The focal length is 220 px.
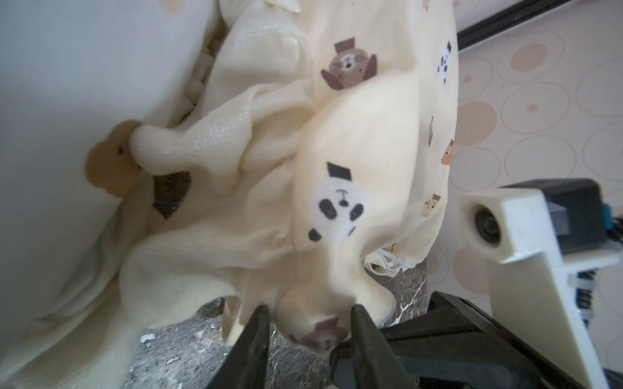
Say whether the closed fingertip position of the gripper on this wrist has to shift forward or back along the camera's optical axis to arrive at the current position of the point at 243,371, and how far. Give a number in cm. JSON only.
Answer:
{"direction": "back", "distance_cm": 3.3}

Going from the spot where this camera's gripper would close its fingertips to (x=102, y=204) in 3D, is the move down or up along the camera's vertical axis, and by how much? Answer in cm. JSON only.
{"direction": "up", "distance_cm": 4.6}

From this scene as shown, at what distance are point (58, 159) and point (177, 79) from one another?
0.060m

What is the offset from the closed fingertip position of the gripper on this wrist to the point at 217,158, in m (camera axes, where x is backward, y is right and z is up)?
(0.001, -0.040, 0.065)

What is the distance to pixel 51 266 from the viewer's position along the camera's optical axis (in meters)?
0.082

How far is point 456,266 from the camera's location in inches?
21.48

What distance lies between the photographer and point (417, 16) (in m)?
0.129

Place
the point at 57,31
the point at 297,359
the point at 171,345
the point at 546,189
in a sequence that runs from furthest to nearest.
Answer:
the point at 297,359 → the point at 171,345 → the point at 546,189 → the point at 57,31

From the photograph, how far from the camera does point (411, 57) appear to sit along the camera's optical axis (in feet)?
0.371

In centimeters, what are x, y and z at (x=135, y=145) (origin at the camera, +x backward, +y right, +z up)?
(-9.2, -7.4, 1.9)

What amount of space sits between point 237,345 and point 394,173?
0.287 feet

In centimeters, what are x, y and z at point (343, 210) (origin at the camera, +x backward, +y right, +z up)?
(-8.8, 1.4, -0.7)

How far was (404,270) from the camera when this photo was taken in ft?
1.383

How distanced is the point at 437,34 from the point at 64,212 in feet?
0.796

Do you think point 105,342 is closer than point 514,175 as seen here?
Yes

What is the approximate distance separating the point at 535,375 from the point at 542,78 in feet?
2.079

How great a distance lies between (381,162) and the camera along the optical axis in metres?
0.096

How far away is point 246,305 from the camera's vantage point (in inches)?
3.90

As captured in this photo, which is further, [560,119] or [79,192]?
[560,119]

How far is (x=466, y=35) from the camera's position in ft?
1.818

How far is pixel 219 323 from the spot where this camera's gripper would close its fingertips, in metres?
0.120

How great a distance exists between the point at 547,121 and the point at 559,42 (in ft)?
0.512

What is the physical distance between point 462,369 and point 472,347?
0.014 m

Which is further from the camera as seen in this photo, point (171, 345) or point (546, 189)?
point (171, 345)

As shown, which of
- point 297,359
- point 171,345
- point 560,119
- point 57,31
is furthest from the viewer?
point 560,119

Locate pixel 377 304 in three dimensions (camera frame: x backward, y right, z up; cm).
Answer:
(-10.5, 3.3, -5.0)

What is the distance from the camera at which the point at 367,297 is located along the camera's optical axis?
0.326 feet
